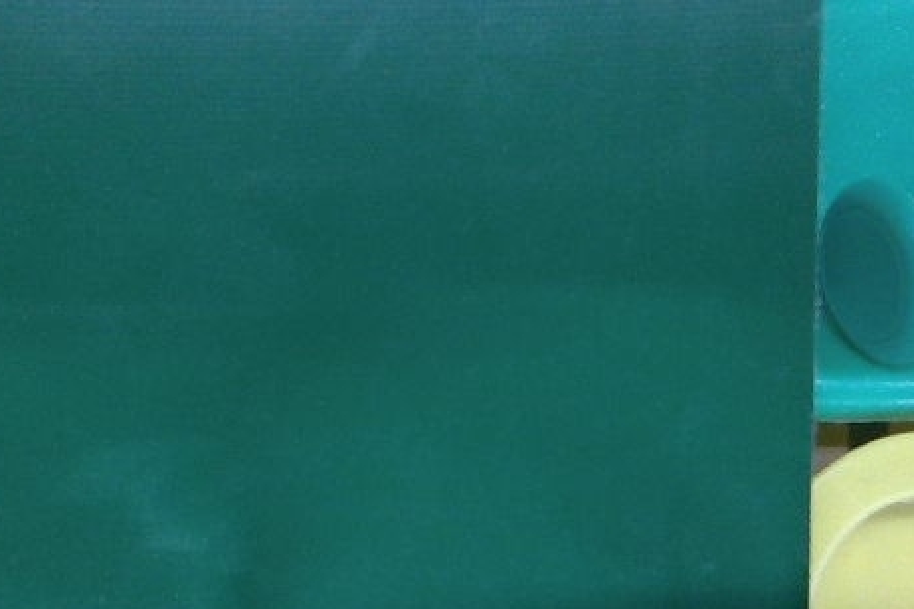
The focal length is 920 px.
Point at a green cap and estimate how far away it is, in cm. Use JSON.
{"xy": [885, 271], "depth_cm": 18.3}
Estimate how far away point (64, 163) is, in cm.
13.3
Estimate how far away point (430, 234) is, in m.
0.138
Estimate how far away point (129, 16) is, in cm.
13.1
